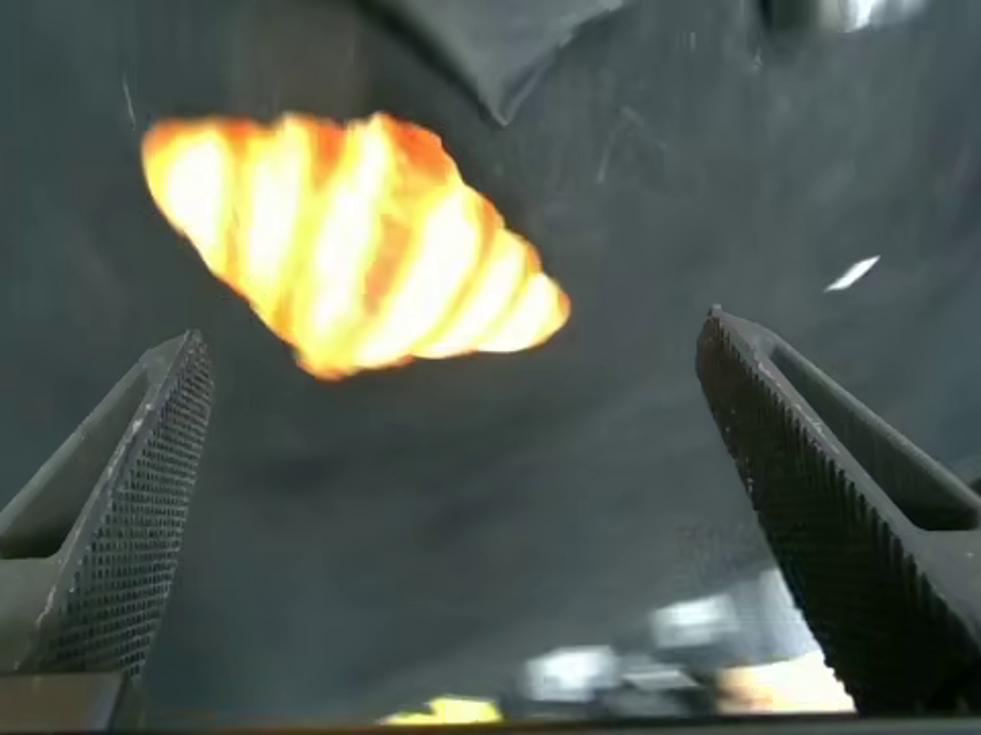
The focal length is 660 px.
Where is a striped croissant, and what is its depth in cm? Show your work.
Pixel: (352, 233)
Edges: (256, 314), (445, 151)
Size in the image = sqrt((445 - 256)^2 + (314 - 151)^2) = 250 px
Real size ≈ 7.8 cm
Distance from the camera = focal length * real size / size in the image = 660 * 7.8 / 250 = 20.6 cm
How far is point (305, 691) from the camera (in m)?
0.309
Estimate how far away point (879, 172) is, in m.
0.323
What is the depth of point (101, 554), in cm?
7.9
